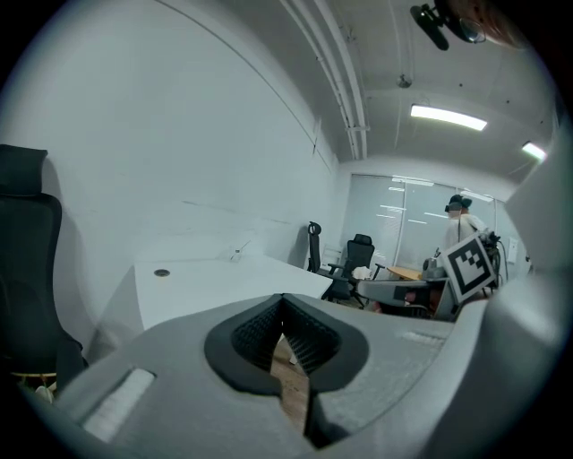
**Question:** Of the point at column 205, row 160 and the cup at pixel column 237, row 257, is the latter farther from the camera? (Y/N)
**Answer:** Y

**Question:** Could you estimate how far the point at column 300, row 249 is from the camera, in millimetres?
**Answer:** About 1760 millimetres

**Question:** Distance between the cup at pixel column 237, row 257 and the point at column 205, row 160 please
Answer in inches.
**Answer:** About 23.7 inches

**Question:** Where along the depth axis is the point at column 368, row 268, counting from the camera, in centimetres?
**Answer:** About 218.5 centimetres

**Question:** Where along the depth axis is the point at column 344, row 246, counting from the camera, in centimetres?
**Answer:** About 256.8 centimetres

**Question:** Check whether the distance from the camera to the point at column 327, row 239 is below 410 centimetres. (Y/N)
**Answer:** Y

